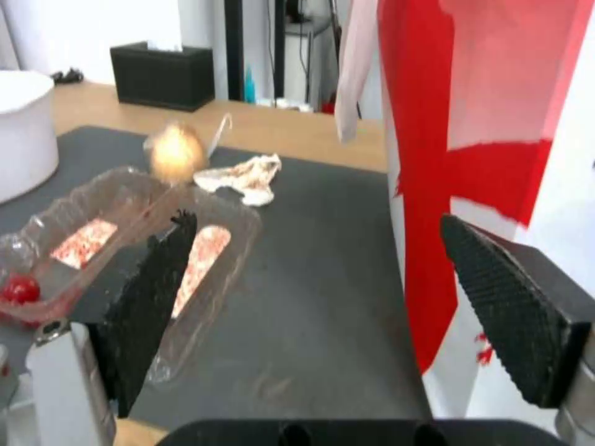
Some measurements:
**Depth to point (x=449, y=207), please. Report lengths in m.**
0.181 metres

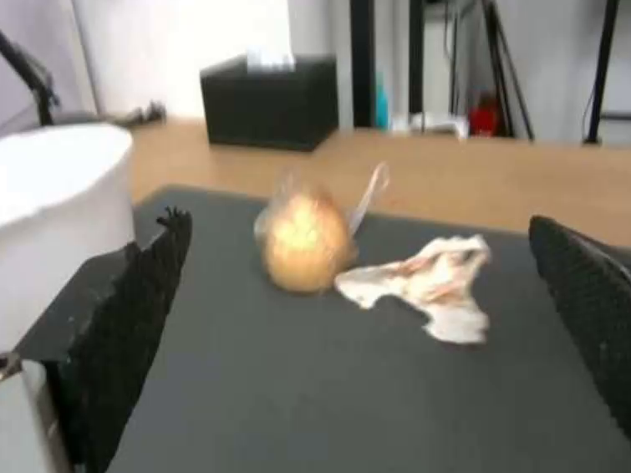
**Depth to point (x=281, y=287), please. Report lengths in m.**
0.373 metres

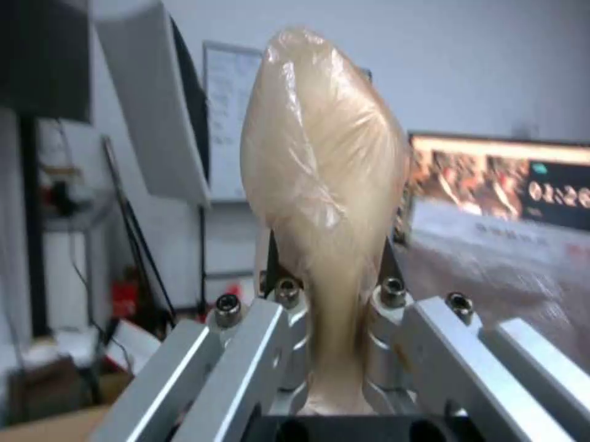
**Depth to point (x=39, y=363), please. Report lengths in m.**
0.846 metres

